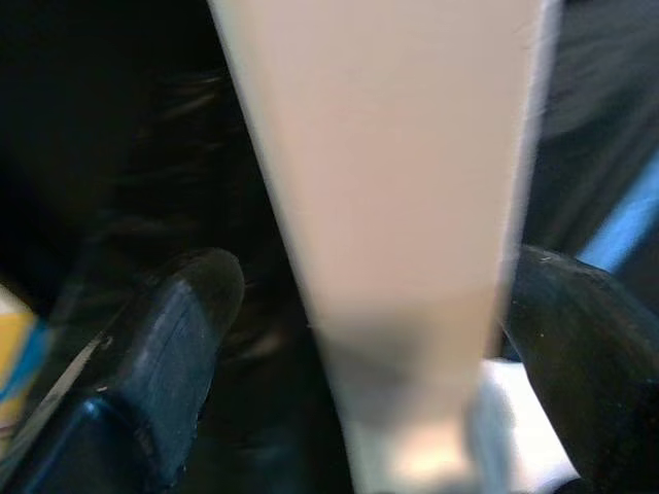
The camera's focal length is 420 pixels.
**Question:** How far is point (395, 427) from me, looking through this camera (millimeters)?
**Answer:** The depth is 115 mm.

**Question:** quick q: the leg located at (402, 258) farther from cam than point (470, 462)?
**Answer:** no

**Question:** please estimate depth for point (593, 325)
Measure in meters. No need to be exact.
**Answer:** Maybe 0.07 m.

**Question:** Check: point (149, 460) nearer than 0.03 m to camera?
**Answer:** no

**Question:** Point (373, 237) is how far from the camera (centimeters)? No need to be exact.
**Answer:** It's roughly 7 cm from the lens.

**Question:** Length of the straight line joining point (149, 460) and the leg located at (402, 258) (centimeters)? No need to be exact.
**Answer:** They're about 5 cm apart.

